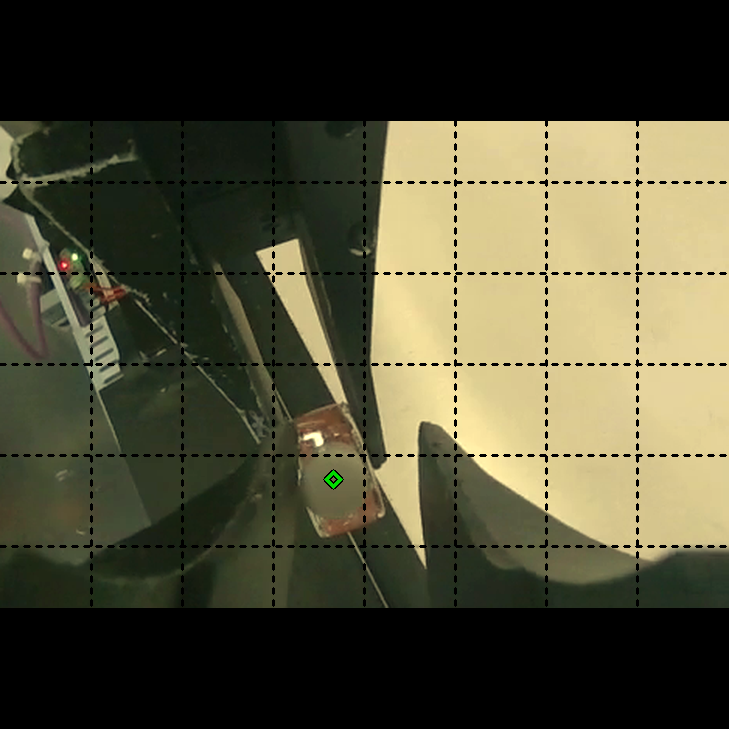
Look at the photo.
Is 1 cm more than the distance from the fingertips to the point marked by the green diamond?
no
